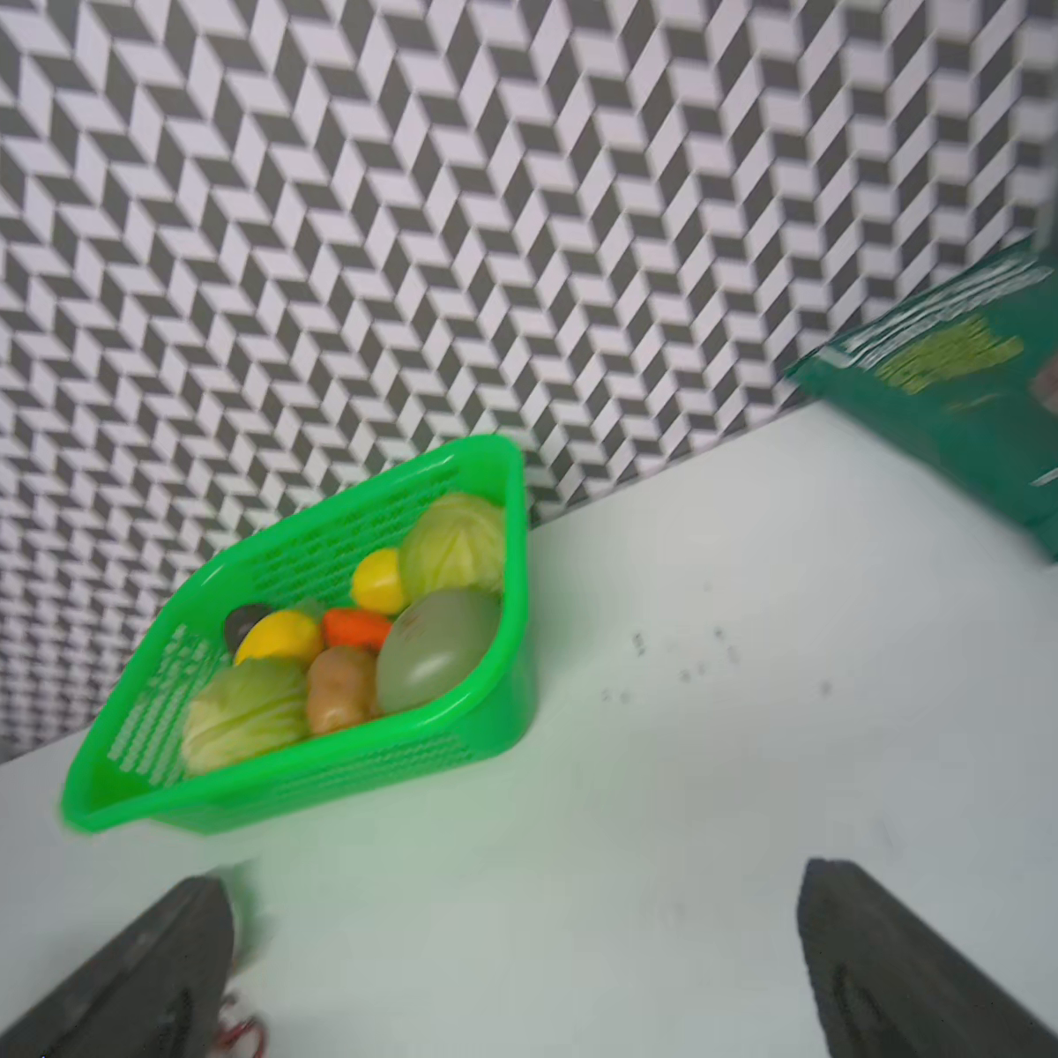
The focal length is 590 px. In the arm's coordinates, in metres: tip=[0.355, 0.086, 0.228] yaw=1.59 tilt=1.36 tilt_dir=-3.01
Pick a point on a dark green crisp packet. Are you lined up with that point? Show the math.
Dark green crisp packet: pixel (1053, 413)
Spot straight below the gripper: below the image
Error right in the image ≈ 0.256 m
Error up in the image ≈ 0.258 m
Image right, in the arm's axes = (cos(yaw), sin(yaw)) = (cos(1.59), sin(1.59)) = (-0.019, 1.000)
Image up, in the arm's axes = (-sin(yaw), cos(yaw)) = (-1.000, -0.019)
Move = error right × image right + error up × image up = 0.256 × (-0.019, 1.000) + 0.258 × (-1.000, -0.019) = (-0.263, 0.251) m
Goal = tip + move = (0.355, 0.086) + (-0.263, 0.251) = (0.092, 0.337) m
Distance to move = √((-0.263)² + 0.251²) = 0.364 m
Lined up (within 0.02 m)? 0.364 ≥ 0.02, so no
